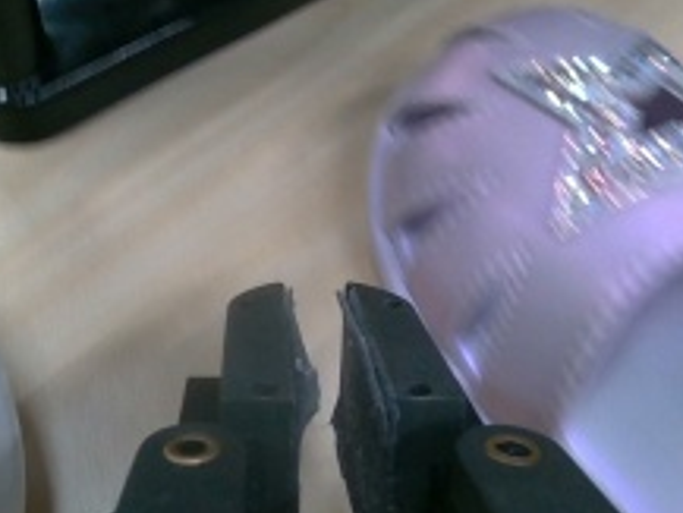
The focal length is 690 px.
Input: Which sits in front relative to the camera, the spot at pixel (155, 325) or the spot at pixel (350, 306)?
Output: Should be the spot at pixel (350, 306).
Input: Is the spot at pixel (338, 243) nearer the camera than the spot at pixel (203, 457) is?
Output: no
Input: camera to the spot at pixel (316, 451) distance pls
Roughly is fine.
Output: I'd say 0.10 m.
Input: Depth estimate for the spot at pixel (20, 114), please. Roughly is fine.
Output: Close to 0.14 m.
